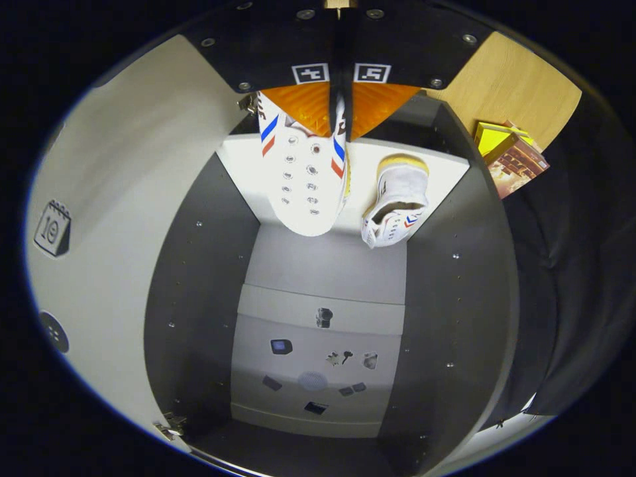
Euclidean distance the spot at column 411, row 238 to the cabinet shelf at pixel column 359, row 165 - 0.242 metres.
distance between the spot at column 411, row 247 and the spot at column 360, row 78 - 0.415 metres.
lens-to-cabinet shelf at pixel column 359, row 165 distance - 0.260 metres.
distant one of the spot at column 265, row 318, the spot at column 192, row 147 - The spot at column 265, row 318.
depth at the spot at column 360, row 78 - 0.062 metres.
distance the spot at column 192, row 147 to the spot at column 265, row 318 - 0.377 metres.
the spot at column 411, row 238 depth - 0.423 metres.
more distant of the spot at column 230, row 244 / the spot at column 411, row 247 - The spot at column 411, row 247.
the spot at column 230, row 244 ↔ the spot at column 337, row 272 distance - 0.223 metres.
